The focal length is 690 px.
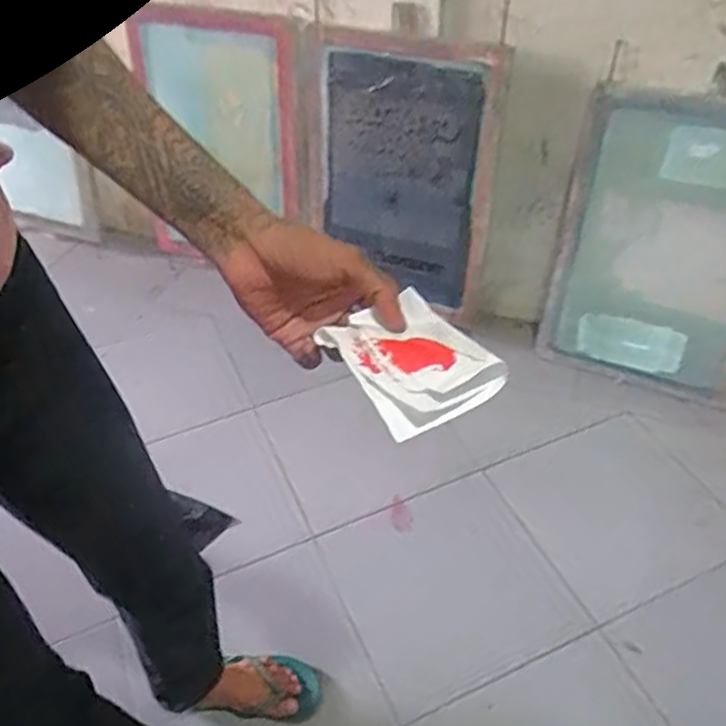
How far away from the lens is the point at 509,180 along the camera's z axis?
62.72 inches

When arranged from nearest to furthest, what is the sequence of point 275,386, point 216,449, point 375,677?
point 375,677 → point 216,449 → point 275,386

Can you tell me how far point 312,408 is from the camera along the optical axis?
5.386ft

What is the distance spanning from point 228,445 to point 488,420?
58.7cm

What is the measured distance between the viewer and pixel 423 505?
1495mm

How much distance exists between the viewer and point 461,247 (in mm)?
1614

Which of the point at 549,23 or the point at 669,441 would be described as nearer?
the point at 549,23

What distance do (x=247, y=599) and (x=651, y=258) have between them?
110.6 centimetres

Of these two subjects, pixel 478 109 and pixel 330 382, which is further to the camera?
pixel 330 382

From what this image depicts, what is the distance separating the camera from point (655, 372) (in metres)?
1.63

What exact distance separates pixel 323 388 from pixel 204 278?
583 mm

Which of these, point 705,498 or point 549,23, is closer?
point 549,23

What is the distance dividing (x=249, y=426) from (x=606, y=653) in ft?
2.86

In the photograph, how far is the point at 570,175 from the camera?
1497 mm

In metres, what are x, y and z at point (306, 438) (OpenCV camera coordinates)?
(-0.132, 0.177, 1.602)

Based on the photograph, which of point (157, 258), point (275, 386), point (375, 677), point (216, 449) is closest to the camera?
point (375, 677)

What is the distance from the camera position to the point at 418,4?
1378 mm

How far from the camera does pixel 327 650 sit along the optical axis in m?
1.24

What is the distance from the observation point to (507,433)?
1.56 metres

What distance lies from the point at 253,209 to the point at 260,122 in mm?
1340

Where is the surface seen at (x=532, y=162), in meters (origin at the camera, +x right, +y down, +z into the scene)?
(0.380, -0.449, 1.542)

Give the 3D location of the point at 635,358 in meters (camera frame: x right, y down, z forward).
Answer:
(0.642, -0.010, 1.625)

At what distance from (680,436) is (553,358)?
0.34 m
